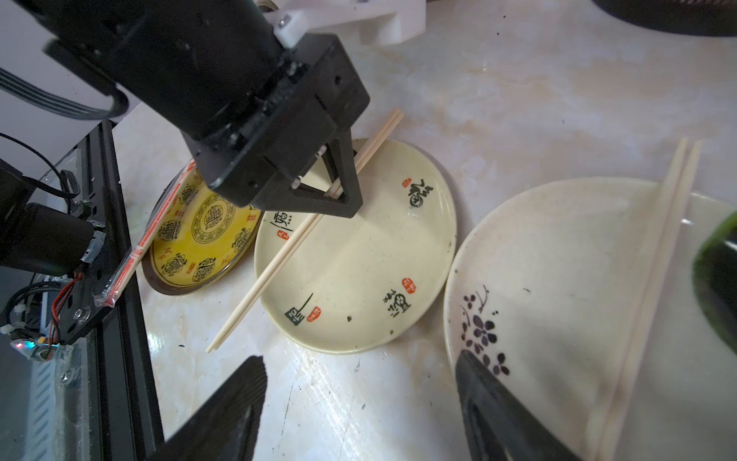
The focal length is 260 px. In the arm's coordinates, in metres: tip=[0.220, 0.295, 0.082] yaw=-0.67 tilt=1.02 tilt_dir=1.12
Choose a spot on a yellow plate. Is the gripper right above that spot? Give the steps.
Yellow plate: at (205, 236)
Spot straight below the gripper: (400, 374)
Error right in the picture: about -0.184 m
Error up in the picture: about 0.112 m
Picture right, in the arm's axes = (cos(yaw), sin(yaw)) = (cos(-0.67), sin(-0.67)) = (0.784, -0.621)
Picture up, in the arm's axes = (-sin(yaw), cos(yaw)) = (0.621, 0.784)
Move = error right * picture right + error up * picture up = -0.184 * (0.784, -0.621) + 0.112 * (0.621, 0.784) = (-0.075, 0.202) m
Goal = tip + move = (0.220, 0.295) + (-0.075, 0.202) = (0.145, 0.497) m
Distance to move = sqrt((-0.075)^2 + 0.202^2) = 0.215 m
Lined up (within 0.02 m)? 0.215 >= 0.02, so no
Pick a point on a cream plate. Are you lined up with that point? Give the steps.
Cream plate: at (362, 279)
Spot straight below the gripper: (400, 374)
Error right in the picture: about -0.022 m
Error up in the picture: about 0.054 m
Picture right, in the arm's axes = (cos(yaw), sin(yaw)) = (cos(-0.67), sin(-0.67)) = (0.784, -0.621)
Picture up, in the arm's axes = (-sin(yaw), cos(yaw)) = (0.621, 0.784)
Move = error right * picture right + error up * picture up = -0.022 * (0.784, -0.621) + 0.054 * (0.621, 0.784) = (0.016, 0.056) m
Goal = tip + move = (0.220, 0.295) + (0.016, 0.056) = (0.236, 0.351) m
Distance to move = sqrt(0.016^2 + 0.056^2) = 0.058 m
Lined up (within 0.02 m)? 0.058 >= 0.02, so no
